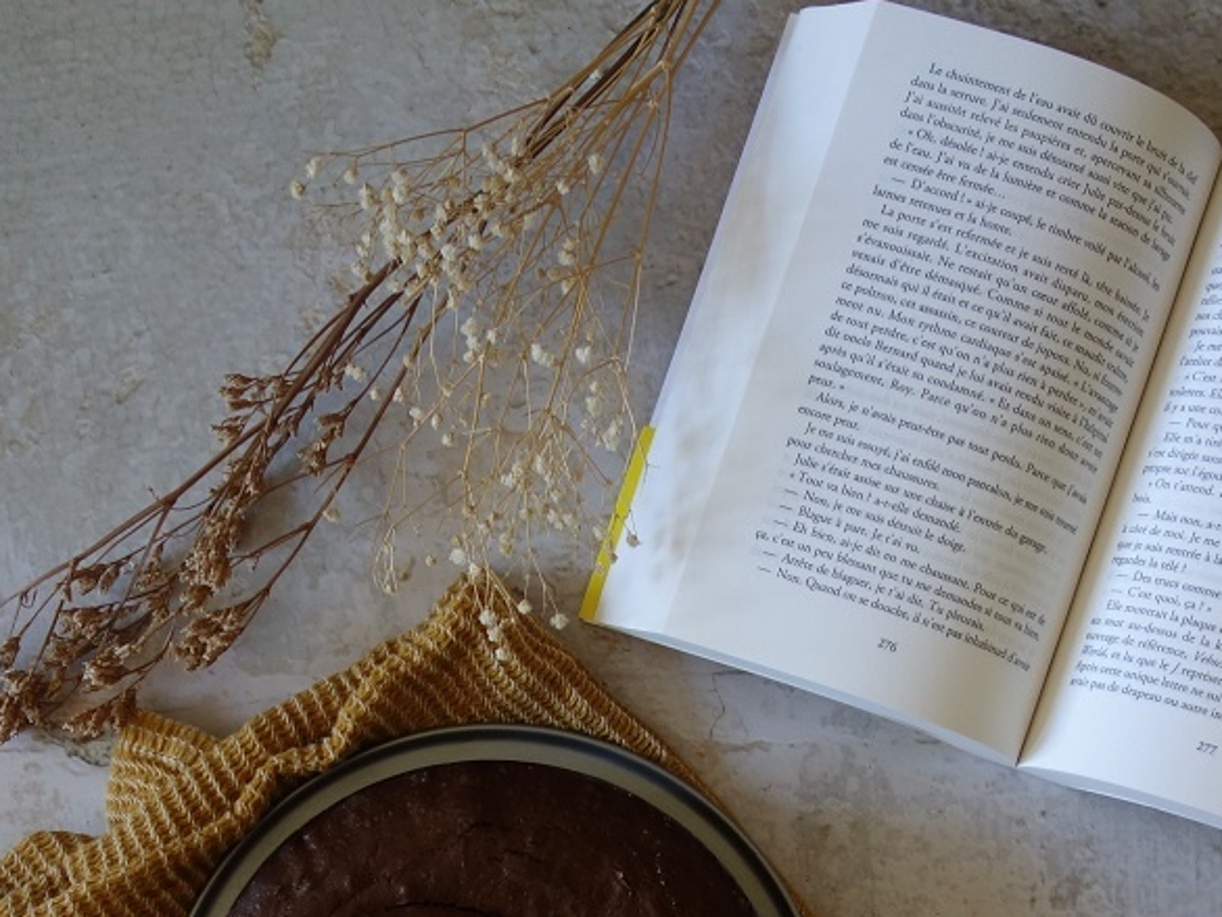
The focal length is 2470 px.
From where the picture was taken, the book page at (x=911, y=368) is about 82 cm away.
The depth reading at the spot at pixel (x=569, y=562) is 85 cm.
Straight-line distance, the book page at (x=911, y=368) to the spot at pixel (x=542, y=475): 13 cm.
